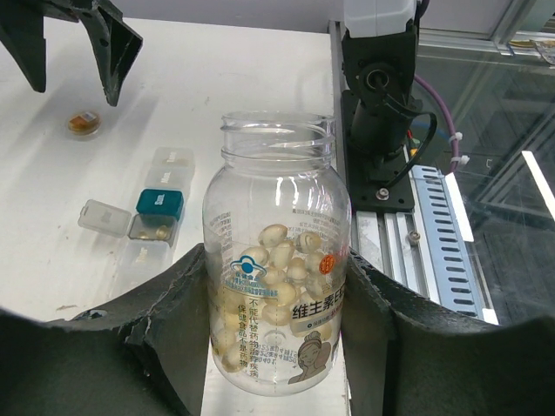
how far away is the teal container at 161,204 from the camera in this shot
12.6in.
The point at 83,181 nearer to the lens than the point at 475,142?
Yes.
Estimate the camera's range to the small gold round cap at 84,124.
15.5in.
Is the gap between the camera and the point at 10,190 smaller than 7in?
No.
